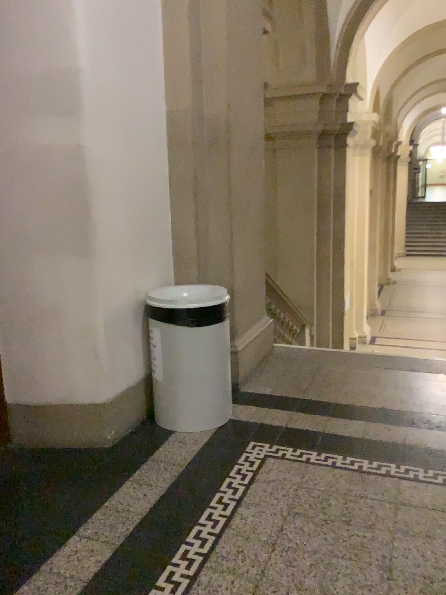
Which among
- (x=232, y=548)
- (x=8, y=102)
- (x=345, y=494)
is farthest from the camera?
(x=8, y=102)

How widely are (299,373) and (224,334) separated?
0.99 m

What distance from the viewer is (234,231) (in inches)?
138

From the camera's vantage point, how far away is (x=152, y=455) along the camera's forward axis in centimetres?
269

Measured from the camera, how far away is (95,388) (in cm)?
277

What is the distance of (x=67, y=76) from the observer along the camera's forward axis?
95.7 inches

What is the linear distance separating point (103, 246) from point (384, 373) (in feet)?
6.99

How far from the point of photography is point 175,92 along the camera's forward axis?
3.08 meters

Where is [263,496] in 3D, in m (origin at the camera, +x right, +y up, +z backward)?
(0.17, -0.83, -2.31)

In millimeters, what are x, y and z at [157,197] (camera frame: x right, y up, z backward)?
(-382, 581, -3153)

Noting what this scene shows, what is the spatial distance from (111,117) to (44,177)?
1.43 ft

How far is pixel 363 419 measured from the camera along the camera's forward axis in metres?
3.03

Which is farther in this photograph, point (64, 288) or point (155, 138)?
point (155, 138)

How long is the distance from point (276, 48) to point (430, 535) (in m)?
3.37

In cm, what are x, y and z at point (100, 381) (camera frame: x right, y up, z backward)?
(-62, -42, -276)

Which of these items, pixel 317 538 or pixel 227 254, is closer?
pixel 317 538

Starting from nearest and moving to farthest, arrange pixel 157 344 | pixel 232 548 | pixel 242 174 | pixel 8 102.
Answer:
pixel 232 548, pixel 8 102, pixel 157 344, pixel 242 174

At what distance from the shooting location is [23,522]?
2173mm

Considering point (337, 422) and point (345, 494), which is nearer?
point (345, 494)

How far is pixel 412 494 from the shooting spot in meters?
2.30

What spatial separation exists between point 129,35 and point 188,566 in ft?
8.17

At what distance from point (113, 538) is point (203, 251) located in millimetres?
1774

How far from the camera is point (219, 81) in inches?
124
